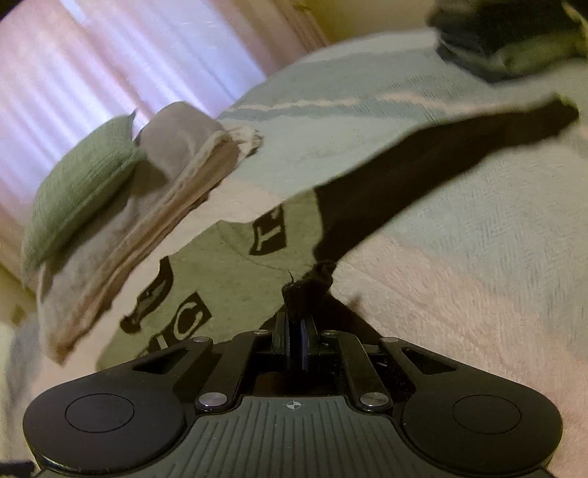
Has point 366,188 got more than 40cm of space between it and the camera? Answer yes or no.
No
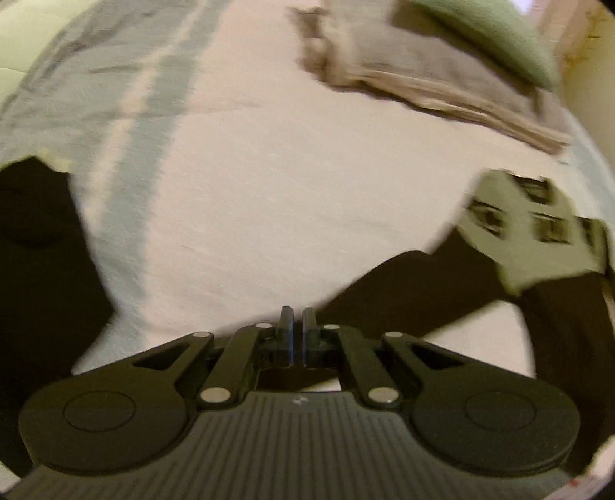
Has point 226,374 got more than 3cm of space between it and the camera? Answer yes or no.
Yes
